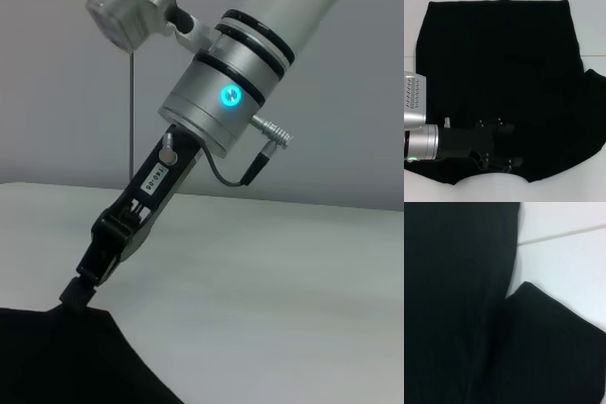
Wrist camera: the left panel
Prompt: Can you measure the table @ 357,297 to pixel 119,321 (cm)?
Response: 19.2cm

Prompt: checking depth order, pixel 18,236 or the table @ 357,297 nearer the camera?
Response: the table @ 357,297

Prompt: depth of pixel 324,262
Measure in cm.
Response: 63.0cm

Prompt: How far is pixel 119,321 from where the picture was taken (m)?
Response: 0.510m

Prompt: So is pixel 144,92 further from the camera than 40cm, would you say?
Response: yes

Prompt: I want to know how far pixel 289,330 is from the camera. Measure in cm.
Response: 50.8cm

